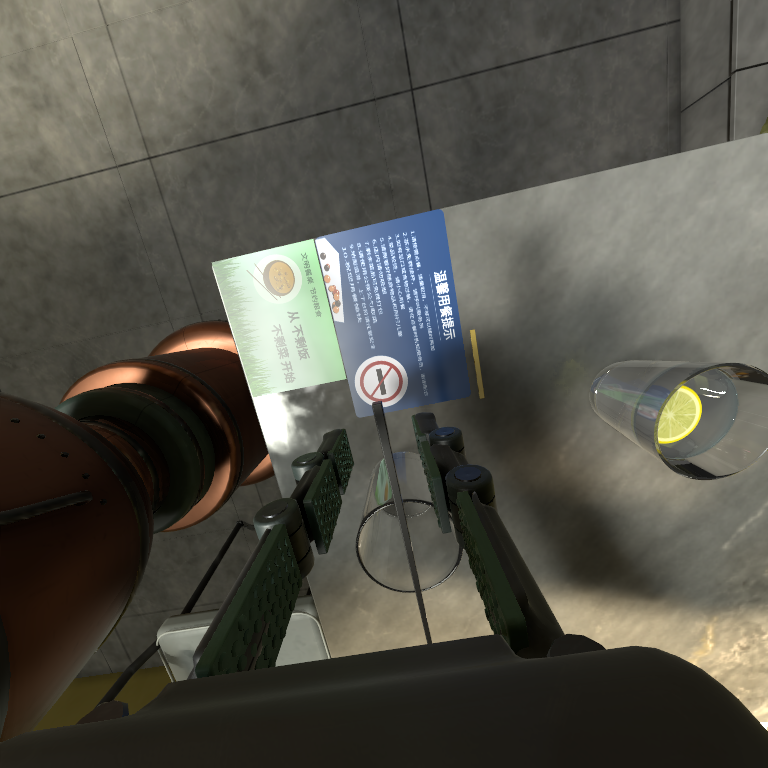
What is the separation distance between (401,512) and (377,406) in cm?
7.9

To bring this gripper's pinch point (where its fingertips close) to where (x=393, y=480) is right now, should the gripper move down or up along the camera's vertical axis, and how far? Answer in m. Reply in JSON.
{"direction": "down", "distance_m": 0.027}

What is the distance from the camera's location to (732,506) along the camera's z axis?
315 millimetres

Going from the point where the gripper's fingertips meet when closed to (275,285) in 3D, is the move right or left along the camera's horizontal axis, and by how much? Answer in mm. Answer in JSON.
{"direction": "left", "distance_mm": 96}

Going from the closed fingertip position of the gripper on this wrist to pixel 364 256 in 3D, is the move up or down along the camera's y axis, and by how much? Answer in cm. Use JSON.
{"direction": "up", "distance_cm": 15.0}

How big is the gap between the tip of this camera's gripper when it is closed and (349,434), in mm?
146

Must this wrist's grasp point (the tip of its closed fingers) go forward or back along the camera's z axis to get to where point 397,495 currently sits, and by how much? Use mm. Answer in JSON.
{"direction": "forward", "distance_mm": 47}

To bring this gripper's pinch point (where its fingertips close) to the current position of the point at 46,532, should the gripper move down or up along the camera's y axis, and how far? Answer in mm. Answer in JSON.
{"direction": "down", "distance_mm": 91}

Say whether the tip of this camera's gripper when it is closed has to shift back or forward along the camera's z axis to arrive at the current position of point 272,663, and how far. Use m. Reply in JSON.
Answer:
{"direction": "back", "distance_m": 0.086}

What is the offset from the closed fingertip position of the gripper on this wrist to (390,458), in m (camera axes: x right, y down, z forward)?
(0.006, 0.011, 0.040)

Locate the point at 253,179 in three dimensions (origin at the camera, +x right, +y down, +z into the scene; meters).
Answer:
(-0.396, -0.621, 0.936)

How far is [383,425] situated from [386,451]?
0.060 ft

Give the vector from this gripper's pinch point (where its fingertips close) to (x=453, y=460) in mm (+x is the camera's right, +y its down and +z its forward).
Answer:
(29, -8, -43)

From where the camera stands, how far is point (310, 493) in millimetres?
119

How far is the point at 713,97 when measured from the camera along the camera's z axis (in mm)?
786

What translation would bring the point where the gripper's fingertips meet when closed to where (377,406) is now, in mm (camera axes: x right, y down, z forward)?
(-3, -24, 32)

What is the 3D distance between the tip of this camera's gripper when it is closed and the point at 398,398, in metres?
0.135

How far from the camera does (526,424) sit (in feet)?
0.988

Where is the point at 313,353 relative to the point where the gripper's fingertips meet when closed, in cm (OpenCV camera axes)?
(-6.5, -6.7, 12.5)
